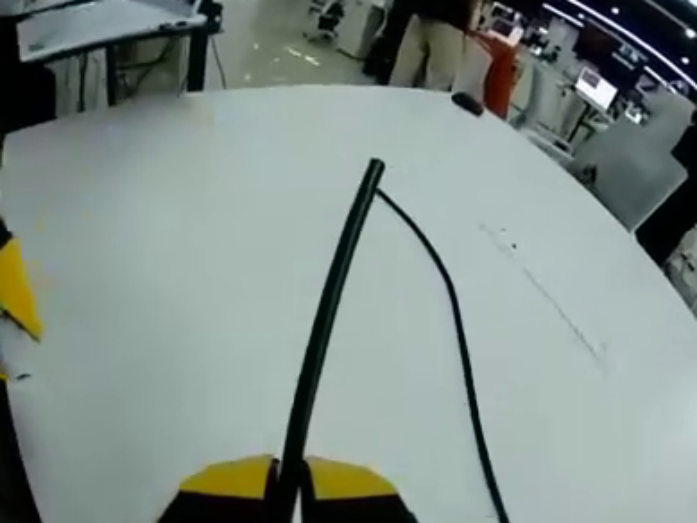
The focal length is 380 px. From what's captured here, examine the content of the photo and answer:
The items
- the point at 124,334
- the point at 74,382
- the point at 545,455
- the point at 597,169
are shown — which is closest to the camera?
the point at 74,382

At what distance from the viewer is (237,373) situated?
26.2 cm

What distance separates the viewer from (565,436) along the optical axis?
308 mm

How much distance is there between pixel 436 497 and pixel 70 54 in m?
0.603

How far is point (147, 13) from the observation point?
44.9 cm

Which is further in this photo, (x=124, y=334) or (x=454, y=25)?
(x=454, y=25)

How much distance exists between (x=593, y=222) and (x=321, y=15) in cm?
449.4

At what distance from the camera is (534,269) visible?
0.488 m

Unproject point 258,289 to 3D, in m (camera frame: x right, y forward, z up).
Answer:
(-0.078, 0.323, -0.024)

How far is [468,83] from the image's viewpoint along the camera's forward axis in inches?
74.80

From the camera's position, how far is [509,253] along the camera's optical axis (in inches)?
19.31

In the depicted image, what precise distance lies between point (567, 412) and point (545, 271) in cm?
22.5

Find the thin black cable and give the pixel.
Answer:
[339,262]

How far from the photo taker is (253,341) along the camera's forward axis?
11.22 inches

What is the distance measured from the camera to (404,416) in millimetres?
279

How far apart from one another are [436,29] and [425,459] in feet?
7.042

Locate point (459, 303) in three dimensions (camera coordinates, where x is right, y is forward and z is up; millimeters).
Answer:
(119, 389, -43)

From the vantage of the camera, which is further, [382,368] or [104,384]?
[382,368]
